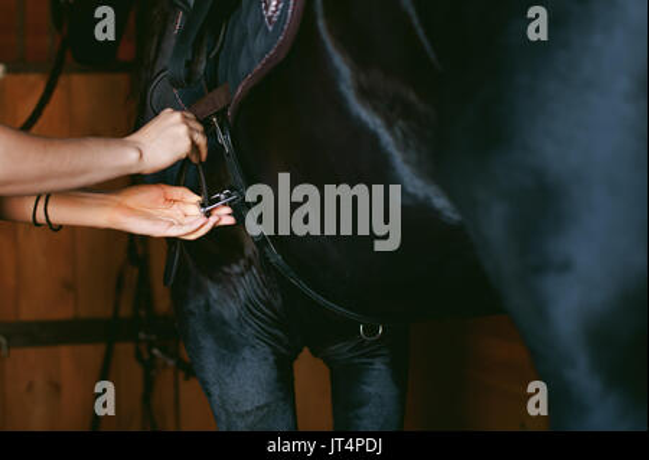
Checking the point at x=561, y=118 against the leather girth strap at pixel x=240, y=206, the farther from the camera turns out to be the leather girth strap at pixel x=240, y=206.
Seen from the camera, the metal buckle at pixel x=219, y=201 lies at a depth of 1.64 m.
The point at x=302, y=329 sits 1.71 m from the camera.
